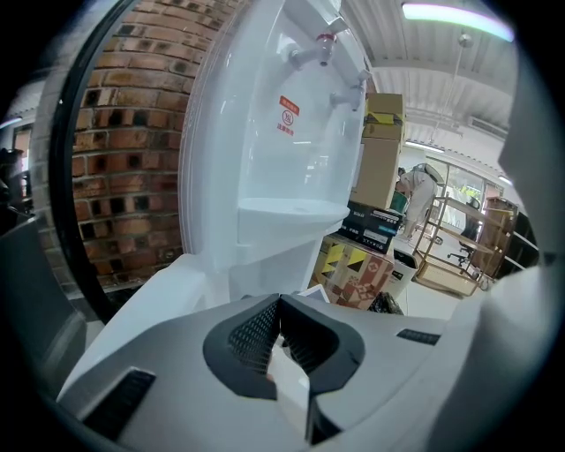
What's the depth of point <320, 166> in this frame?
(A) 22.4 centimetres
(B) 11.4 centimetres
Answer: (A)
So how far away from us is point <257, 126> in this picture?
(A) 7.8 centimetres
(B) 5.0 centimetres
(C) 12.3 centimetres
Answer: (C)
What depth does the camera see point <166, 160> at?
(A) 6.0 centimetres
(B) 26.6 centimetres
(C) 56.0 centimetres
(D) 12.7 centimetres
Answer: (B)
